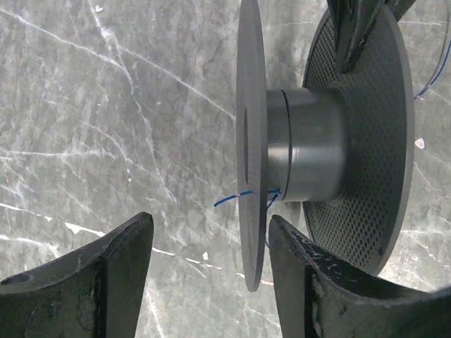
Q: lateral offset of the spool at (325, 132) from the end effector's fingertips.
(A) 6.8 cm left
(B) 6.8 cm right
B
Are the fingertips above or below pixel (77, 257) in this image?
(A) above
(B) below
A
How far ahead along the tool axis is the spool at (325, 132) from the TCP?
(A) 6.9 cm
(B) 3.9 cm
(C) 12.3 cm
A
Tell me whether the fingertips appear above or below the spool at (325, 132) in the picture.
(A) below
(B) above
A
